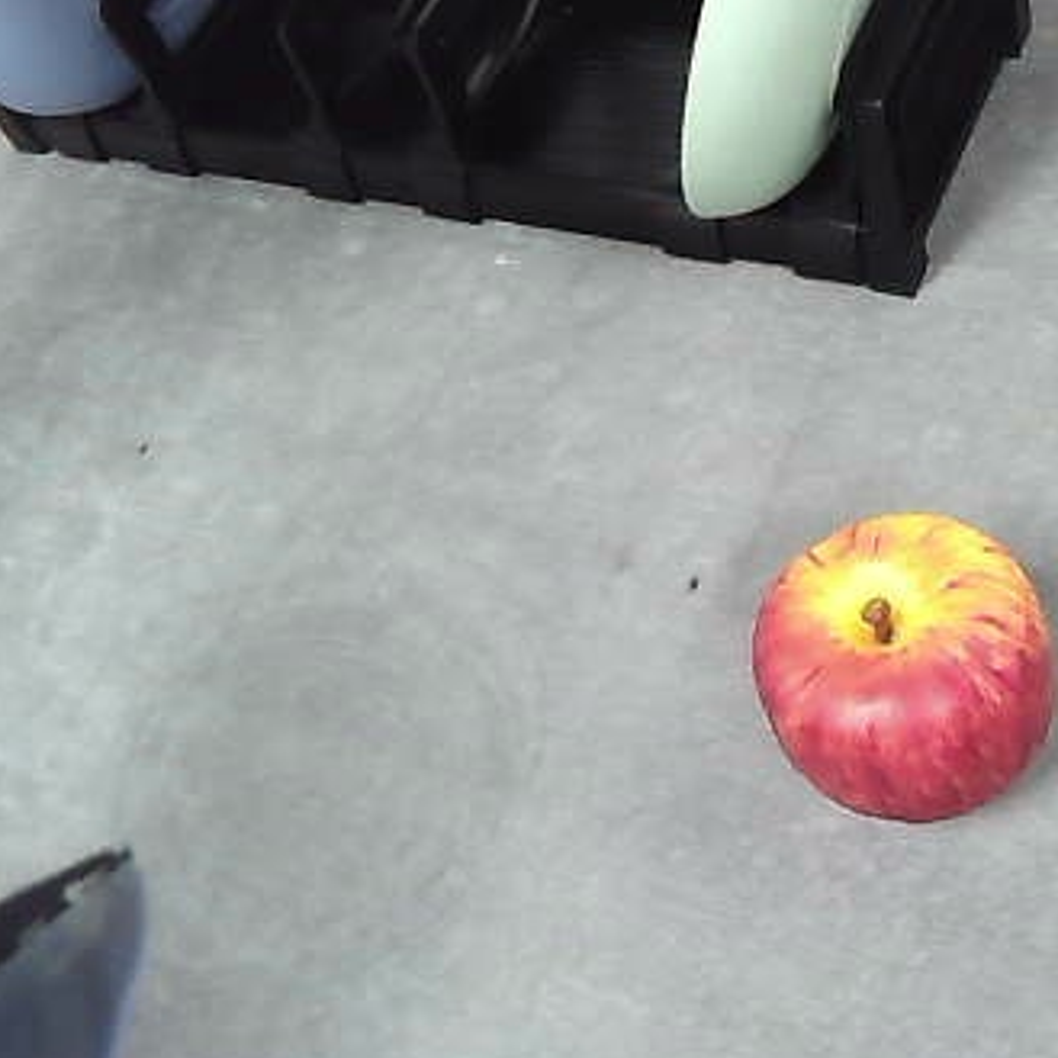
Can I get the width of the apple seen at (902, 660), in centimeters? Looks like 6.8 cm.
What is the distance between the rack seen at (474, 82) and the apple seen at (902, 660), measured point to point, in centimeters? Around 29.8 cm, point to point.
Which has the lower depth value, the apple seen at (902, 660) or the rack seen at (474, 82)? The apple sits closer.
